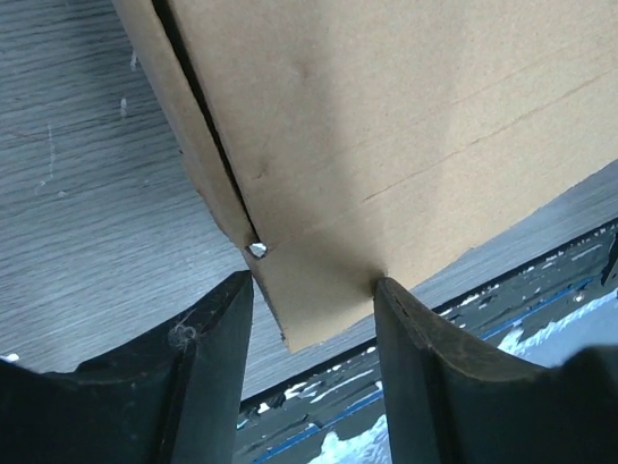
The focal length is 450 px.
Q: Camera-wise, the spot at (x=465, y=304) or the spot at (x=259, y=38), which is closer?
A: The spot at (x=259, y=38).
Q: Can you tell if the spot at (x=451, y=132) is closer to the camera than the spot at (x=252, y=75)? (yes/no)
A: No.
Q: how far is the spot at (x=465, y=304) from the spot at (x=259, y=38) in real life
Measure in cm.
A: About 28.7 centimeters.
